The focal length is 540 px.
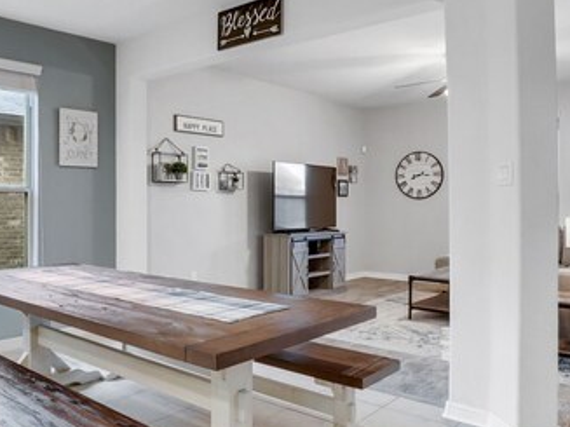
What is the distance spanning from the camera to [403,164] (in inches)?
321

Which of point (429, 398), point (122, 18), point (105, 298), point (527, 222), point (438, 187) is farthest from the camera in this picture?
point (438, 187)

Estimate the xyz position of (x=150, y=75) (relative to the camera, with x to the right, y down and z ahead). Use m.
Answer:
(-1.11, -1.14, 4.32)

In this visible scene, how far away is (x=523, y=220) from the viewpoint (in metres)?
2.66

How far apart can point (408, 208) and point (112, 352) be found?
6.25 metres

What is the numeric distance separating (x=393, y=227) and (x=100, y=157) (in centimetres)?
499

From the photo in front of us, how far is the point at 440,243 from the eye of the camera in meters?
7.86

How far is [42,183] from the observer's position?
3926 millimetres

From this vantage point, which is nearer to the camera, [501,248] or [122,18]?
[501,248]

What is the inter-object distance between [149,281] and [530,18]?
2164mm

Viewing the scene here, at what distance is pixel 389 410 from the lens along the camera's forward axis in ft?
9.99

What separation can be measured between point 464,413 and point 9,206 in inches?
129

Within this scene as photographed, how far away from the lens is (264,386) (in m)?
2.54

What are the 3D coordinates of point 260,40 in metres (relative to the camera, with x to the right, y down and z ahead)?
(-0.18, -1.14, 3.59)

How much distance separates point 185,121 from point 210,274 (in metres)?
1.60

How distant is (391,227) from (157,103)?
442 cm

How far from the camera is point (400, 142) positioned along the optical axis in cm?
816

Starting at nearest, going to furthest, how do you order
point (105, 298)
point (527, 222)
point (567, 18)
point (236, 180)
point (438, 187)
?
point (105, 298) < point (527, 222) < point (567, 18) < point (236, 180) < point (438, 187)

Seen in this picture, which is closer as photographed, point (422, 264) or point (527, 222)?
point (527, 222)

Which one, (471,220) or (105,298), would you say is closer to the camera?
(105,298)

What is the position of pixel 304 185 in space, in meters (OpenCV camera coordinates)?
(0.19, -0.34, 6.64)

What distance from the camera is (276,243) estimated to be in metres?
6.16

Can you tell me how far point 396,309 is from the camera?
5.80 meters
